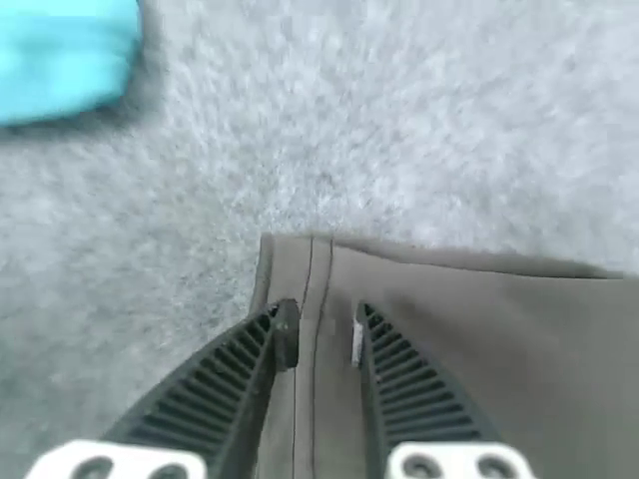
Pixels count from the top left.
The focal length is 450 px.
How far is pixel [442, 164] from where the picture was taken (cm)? 19.7 centimetres
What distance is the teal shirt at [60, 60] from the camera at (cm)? 16.4 centimetres
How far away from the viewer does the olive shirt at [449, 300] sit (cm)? 17.2 centimetres
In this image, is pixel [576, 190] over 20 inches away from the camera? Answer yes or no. No
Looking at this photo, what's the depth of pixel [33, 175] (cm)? 18.1 centimetres
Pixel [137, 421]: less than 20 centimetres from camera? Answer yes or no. Yes
